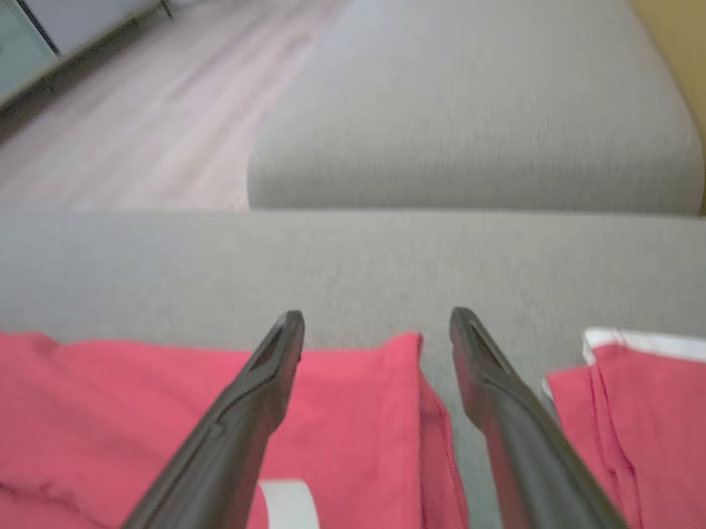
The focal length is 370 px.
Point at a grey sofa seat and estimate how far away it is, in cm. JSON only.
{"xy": [491, 101], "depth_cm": 41.9}
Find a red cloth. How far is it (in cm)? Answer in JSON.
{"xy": [75, 415], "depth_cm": 20.5}
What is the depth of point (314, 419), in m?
0.181
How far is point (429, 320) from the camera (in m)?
0.236
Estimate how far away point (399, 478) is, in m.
0.150
